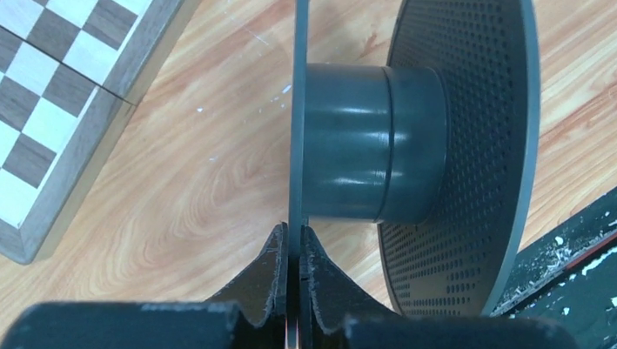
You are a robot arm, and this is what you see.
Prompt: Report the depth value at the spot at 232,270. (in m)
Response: Around 0.29 metres.

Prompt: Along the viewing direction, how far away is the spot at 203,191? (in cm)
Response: Around 29 centimetres.

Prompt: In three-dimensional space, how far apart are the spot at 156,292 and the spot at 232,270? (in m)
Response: Around 0.06 metres.

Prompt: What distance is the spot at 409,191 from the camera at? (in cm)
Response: Around 16 centimetres.

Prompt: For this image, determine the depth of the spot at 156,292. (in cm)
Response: Around 29 centimetres.

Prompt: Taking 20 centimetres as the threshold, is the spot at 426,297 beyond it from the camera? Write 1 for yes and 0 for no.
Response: 0

